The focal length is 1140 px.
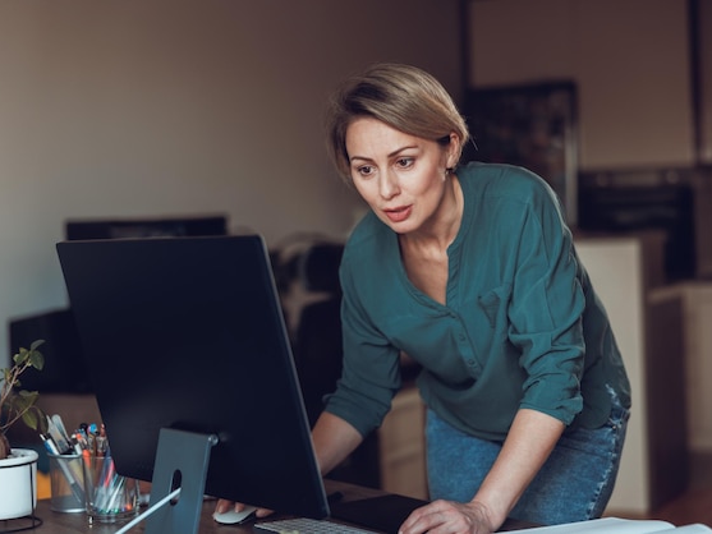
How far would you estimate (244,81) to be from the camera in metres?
4.54

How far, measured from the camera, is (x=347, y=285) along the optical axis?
184cm

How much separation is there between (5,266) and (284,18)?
1.93 metres

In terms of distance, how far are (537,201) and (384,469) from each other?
8.08 ft

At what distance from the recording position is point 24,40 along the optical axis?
3459 millimetres

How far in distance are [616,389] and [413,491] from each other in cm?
235

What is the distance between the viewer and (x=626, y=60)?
6.07m

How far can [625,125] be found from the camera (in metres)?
6.10

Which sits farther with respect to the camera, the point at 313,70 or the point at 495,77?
the point at 495,77

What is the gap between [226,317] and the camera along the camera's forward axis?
4.03 ft

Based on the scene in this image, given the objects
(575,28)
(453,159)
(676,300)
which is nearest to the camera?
(453,159)

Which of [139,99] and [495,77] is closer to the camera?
[139,99]

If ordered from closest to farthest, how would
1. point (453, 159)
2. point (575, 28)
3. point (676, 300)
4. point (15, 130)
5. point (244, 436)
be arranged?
point (244, 436) < point (453, 159) < point (15, 130) < point (676, 300) < point (575, 28)

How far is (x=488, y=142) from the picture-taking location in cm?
637

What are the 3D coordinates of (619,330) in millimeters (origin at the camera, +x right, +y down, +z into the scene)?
(1010, 243, 4354)

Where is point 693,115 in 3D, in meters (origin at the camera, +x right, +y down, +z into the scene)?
(1.77, -0.80, 5.97)

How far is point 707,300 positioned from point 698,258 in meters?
0.54

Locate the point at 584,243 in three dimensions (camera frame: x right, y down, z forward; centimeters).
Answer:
(88, -9, 439)

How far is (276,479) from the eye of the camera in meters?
1.24

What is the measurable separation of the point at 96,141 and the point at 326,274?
94cm

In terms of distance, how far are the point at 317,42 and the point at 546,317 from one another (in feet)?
12.1

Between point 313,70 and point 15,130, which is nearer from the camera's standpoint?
point 15,130

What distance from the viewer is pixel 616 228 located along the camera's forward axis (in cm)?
614
